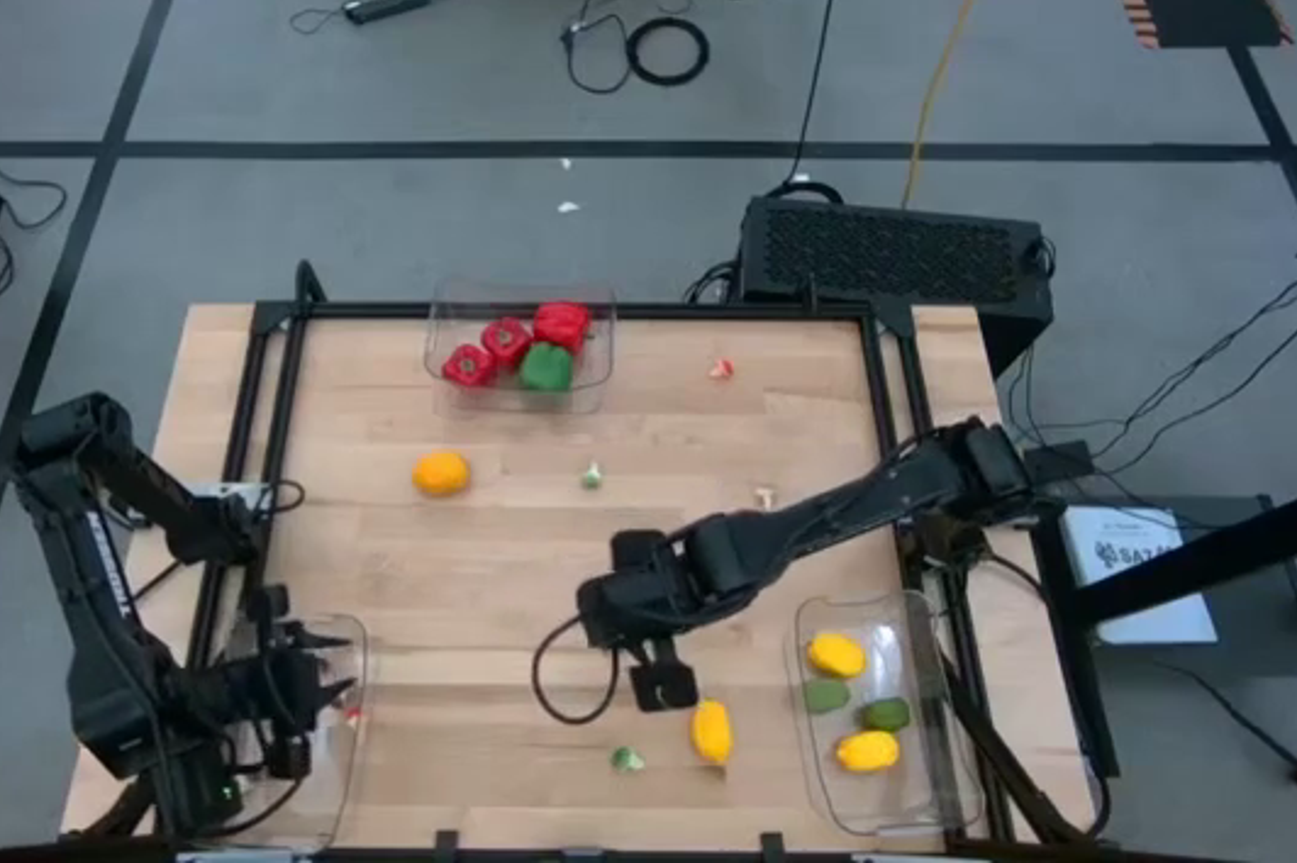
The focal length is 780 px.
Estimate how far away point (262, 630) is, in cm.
74.3
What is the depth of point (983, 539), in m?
0.88
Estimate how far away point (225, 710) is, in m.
0.68
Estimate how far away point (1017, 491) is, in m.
0.65
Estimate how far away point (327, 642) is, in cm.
78.4
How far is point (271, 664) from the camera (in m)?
0.68
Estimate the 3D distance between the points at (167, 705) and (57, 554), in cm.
14.6
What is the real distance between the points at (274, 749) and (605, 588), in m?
0.35
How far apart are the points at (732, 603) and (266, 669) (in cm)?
41.0
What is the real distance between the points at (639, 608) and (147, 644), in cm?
39.6
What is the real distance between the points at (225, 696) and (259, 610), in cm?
8.5
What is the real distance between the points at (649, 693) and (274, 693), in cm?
34.4
